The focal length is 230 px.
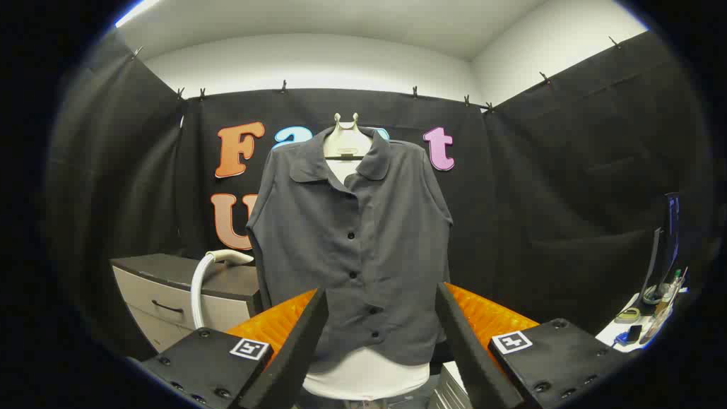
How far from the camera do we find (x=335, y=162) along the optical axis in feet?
1.792

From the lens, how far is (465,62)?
2.093 m

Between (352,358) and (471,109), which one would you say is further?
(471,109)

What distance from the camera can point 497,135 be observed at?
126.3cm

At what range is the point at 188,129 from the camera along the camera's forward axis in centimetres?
104.2

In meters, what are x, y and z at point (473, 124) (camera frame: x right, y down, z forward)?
(0.725, -0.605, 1.322)

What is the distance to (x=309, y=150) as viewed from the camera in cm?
53.8

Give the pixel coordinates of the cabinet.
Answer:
(162, 285)

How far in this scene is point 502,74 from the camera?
5.360ft

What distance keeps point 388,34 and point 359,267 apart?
8.483ft

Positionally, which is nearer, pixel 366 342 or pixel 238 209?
pixel 366 342

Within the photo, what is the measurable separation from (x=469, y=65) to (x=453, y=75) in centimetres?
46.5

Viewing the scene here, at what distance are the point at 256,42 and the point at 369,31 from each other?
1176 mm

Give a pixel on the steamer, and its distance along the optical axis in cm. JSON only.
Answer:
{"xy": [222, 258], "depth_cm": 61.6}

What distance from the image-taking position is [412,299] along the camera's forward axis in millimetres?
483

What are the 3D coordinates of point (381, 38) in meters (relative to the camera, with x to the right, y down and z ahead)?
(0.151, -2.050, 1.867)

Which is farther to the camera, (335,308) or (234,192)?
(234,192)

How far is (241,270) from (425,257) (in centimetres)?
56.1

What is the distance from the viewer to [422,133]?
1269 millimetres
